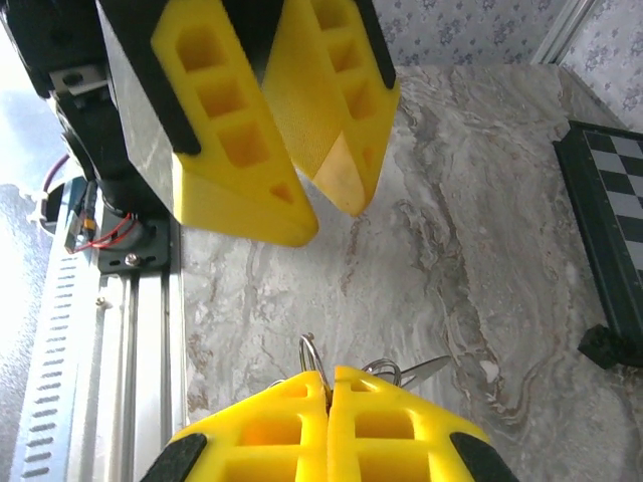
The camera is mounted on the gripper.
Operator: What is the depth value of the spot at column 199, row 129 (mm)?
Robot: 87 mm.
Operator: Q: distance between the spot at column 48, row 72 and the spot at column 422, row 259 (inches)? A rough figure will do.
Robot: I get 15 in.
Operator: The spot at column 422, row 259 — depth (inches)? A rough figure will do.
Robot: 18 in, roughly.
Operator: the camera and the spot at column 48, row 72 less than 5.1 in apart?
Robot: no
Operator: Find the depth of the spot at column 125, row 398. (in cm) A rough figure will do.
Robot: Its depth is about 34 cm.
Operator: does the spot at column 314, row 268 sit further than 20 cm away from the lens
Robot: yes
